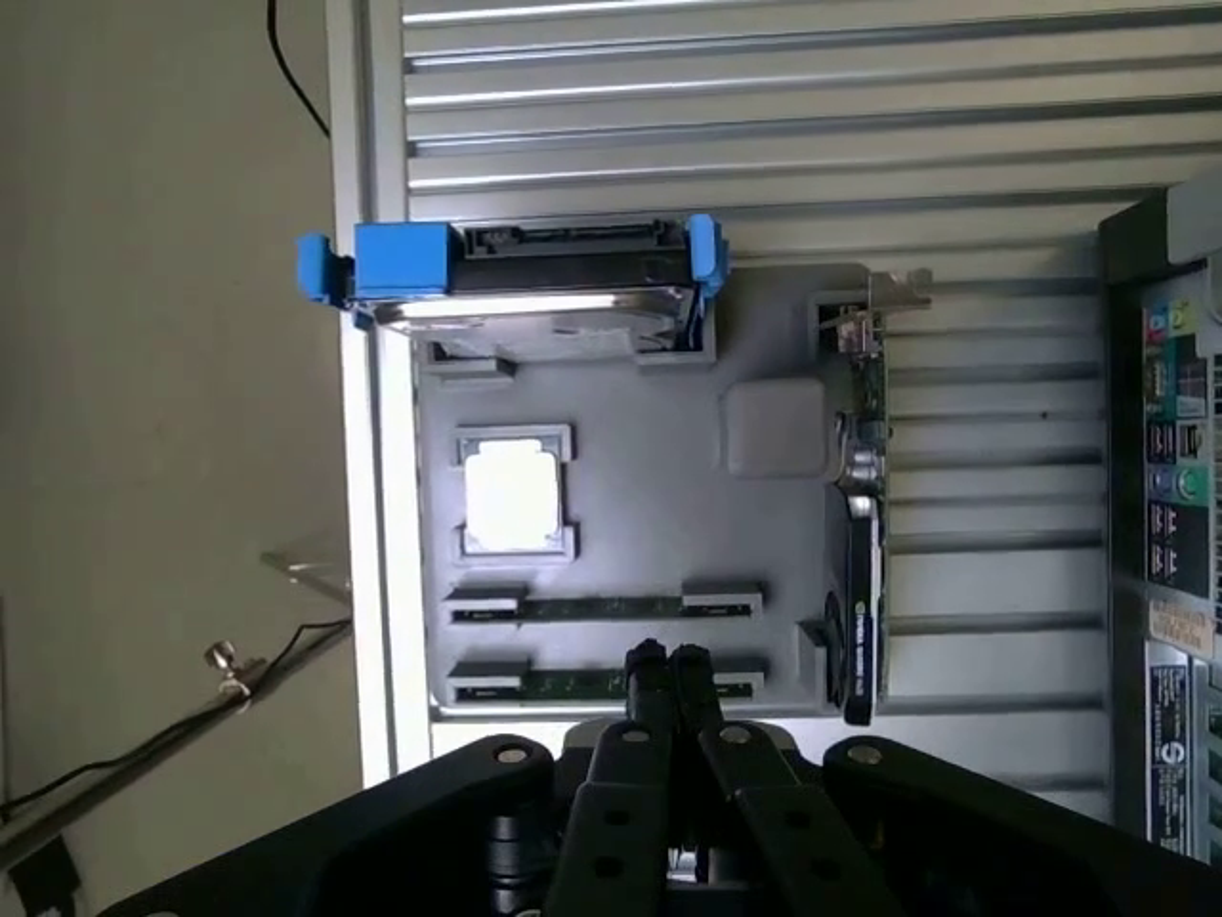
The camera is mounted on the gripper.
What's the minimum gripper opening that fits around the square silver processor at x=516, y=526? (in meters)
0.044 metres
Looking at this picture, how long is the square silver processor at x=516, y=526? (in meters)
0.064 metres
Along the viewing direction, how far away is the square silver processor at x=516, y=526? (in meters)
0.346 metres
